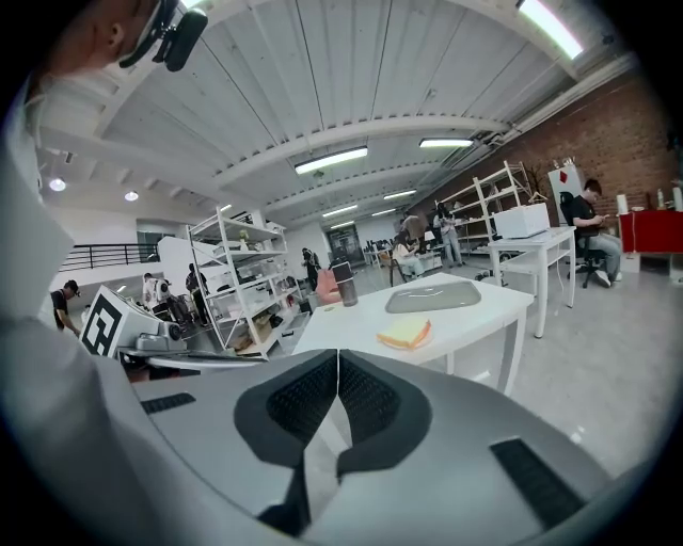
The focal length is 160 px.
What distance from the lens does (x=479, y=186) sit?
2.753 meters

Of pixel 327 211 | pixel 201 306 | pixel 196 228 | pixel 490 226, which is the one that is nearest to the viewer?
pixel 196 228

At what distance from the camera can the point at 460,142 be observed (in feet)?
6.784

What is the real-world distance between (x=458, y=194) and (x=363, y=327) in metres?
4.904

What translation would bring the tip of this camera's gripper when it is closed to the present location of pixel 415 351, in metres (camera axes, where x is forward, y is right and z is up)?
(0.243, 0.181, -0.137)

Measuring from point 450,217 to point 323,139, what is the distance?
3.161 meters

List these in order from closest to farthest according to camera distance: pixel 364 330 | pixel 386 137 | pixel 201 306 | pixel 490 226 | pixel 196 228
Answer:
pixel 364 330, pixel 196 228, pixel 386 137, pixel 490 226, pixel 201 306

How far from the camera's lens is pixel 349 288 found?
787 millimetres

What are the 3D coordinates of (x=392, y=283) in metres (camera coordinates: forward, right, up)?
(3.533, 1.091, -0.231)

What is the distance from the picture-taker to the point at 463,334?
1.129ft

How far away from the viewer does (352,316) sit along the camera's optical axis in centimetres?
67.5

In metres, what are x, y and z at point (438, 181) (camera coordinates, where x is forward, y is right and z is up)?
(4.830, 3.365, 3.252)

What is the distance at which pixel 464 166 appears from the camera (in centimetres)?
338.9

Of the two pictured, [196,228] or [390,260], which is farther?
[390,260]

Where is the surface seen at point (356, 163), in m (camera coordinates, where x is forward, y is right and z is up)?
(3.152, 0.294, 2.407)

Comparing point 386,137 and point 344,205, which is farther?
point 344,205

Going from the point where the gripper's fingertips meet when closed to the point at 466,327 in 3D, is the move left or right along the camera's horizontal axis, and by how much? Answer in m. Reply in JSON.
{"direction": "right", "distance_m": 0.335}

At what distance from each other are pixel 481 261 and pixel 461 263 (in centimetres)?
48.5

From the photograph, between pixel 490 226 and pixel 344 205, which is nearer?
pixel 490 226

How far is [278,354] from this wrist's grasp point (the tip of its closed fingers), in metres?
2.233

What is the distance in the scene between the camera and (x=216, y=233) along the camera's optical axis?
1.892 m

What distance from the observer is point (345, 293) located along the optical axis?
78.7cm

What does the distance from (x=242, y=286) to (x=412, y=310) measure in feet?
5.982

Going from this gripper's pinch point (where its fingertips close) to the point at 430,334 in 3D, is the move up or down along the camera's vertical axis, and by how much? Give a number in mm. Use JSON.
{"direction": "down", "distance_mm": 110}

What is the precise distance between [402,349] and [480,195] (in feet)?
14.163

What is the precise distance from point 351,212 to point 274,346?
15.049 feet

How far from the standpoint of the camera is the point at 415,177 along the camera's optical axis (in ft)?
14.554
